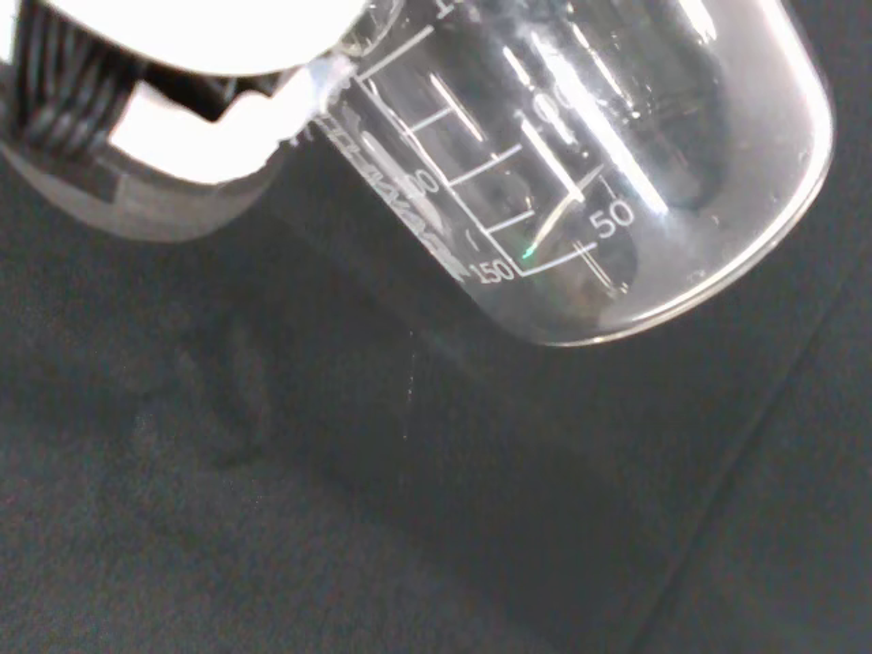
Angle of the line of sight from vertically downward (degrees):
29
